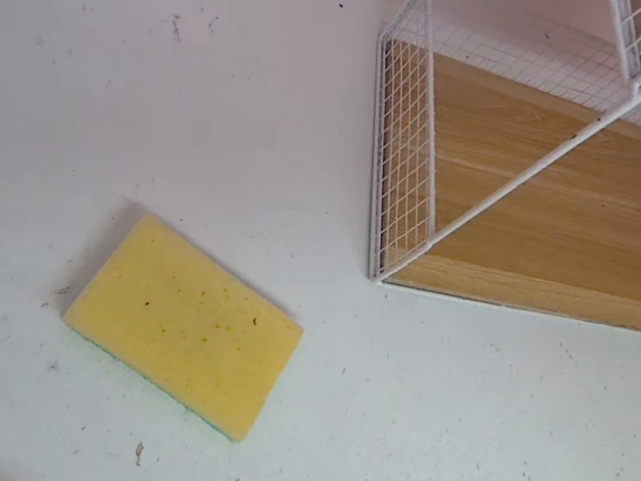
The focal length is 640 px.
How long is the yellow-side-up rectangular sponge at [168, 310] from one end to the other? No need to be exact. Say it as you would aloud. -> One hundred thirteen millimetres
